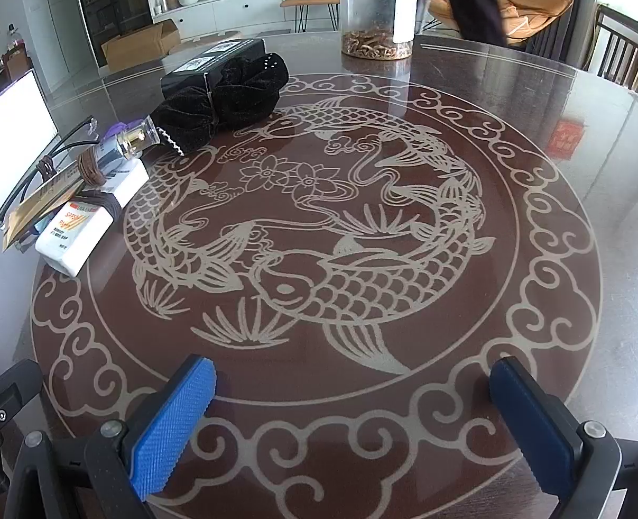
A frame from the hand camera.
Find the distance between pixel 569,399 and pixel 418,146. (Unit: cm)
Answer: ~16.7 cm.
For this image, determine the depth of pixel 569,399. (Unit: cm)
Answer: ~9.3 cm.
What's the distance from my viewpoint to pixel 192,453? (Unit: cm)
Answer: ~9.7 cm.
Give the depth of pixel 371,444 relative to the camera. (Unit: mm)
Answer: ~96 mm.
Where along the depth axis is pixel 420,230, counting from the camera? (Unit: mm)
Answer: ~150 mm.
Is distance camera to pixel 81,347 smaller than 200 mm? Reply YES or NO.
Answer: YES.
